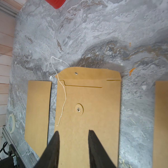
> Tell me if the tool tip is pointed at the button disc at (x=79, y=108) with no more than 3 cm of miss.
No
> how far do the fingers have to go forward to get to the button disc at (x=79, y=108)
0.104 m
